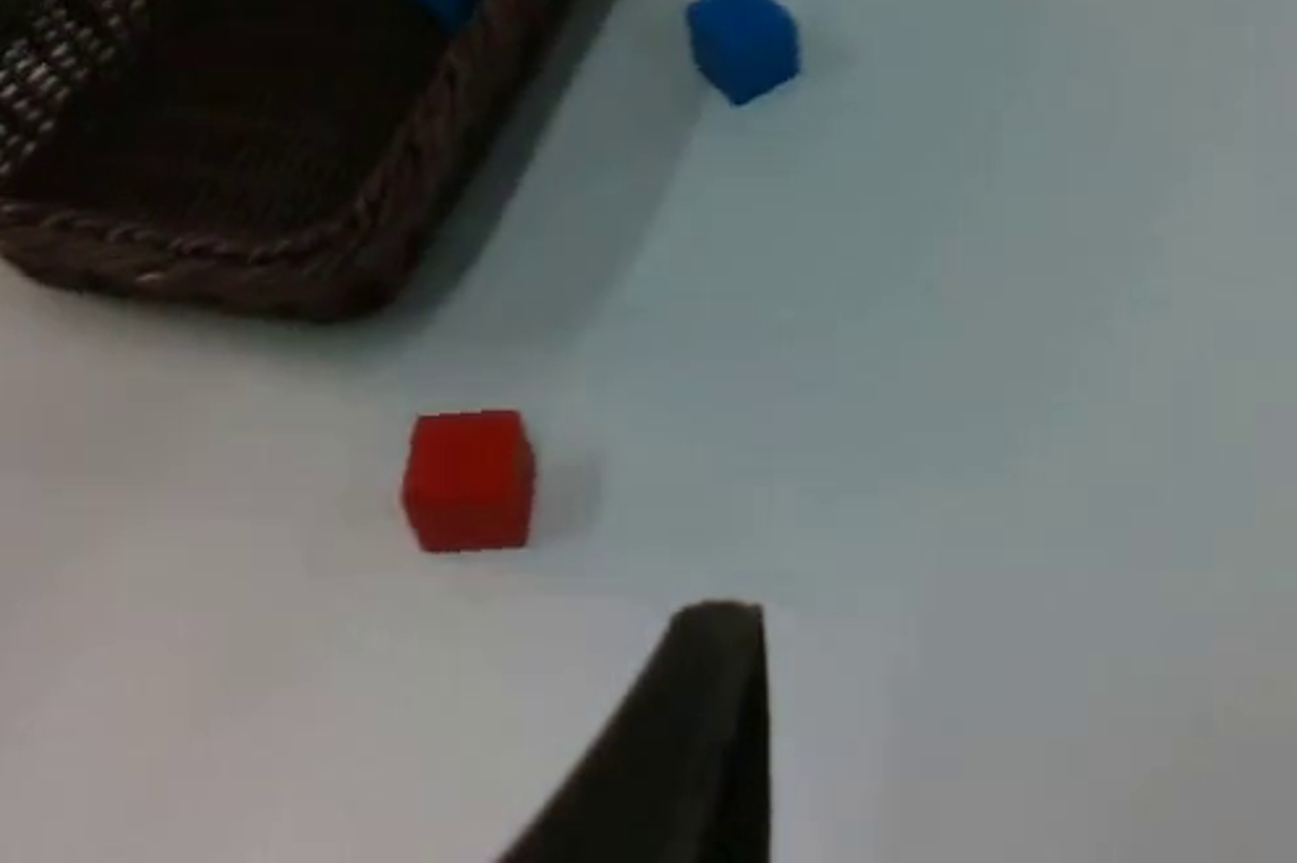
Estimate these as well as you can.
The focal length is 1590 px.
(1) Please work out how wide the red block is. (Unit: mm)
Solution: 36 mm or so.
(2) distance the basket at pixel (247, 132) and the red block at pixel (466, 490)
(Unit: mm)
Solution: Estimated: 194 mm.
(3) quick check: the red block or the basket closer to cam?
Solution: The red block, it seems.
